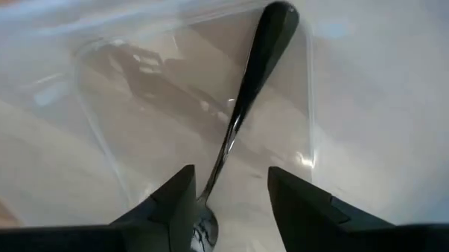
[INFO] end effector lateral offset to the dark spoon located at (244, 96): right: 0.2 inches
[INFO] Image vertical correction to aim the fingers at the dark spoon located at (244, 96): up
